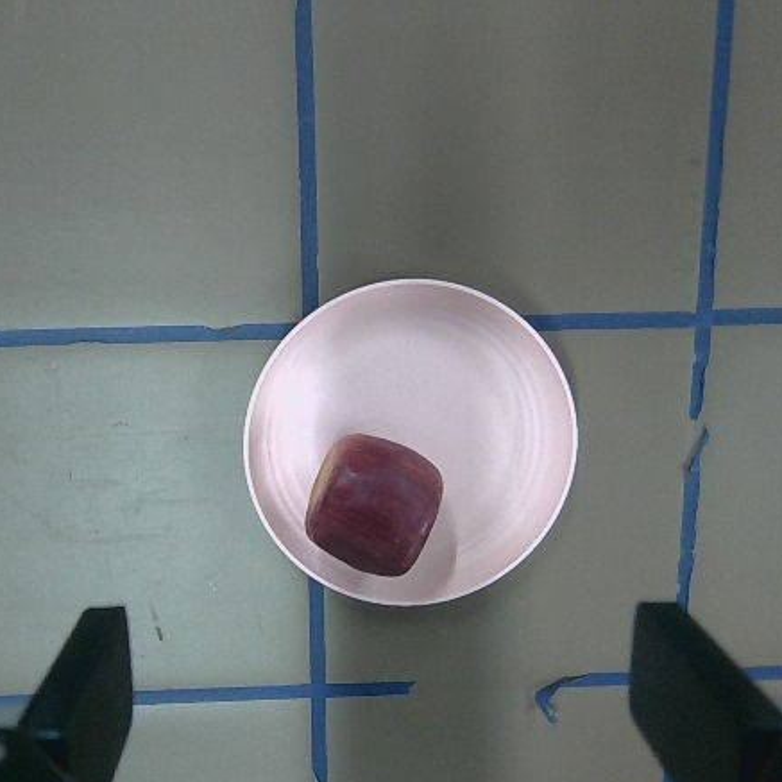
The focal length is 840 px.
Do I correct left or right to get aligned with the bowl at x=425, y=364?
Right.
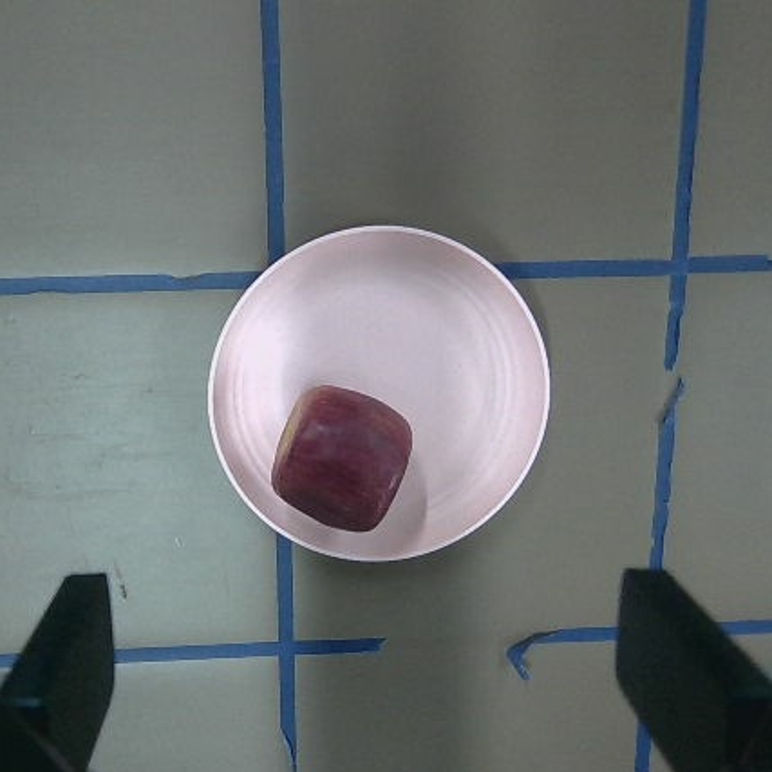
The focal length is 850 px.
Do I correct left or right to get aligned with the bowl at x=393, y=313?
Right.
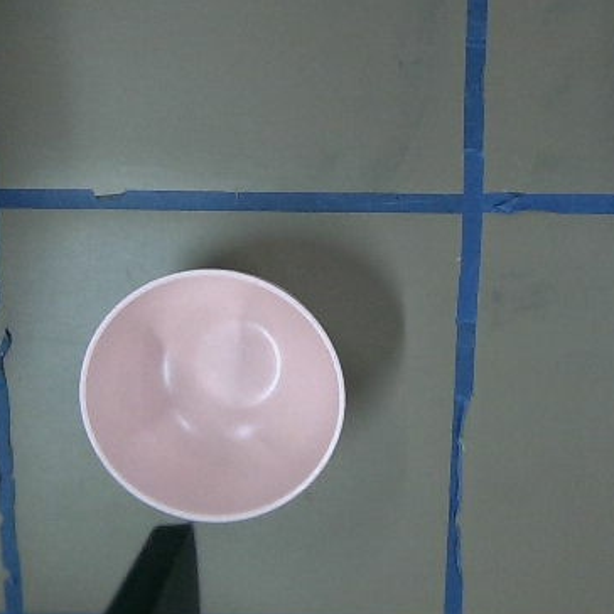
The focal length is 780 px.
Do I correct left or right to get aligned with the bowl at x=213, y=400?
Left.
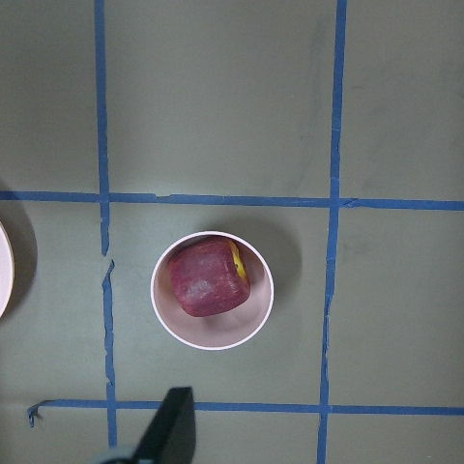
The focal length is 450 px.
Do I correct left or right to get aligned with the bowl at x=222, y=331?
Left.
